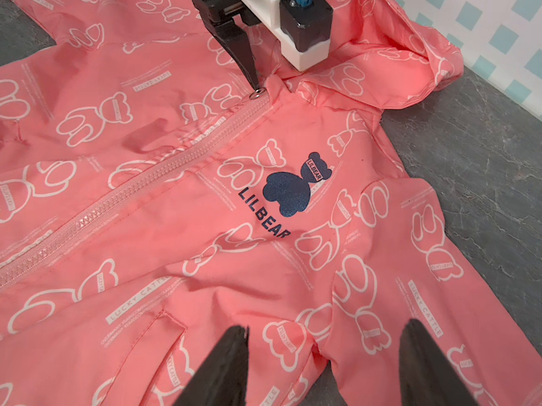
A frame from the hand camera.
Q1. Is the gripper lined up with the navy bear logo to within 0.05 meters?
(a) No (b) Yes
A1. (a) No

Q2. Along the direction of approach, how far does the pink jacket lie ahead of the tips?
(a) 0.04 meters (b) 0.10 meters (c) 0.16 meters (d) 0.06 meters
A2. (c) 0.16 meters

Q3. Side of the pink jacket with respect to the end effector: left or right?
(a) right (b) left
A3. (b) left

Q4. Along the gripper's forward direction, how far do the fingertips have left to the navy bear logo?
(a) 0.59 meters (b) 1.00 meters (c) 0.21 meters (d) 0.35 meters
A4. (c) 0.21 meters

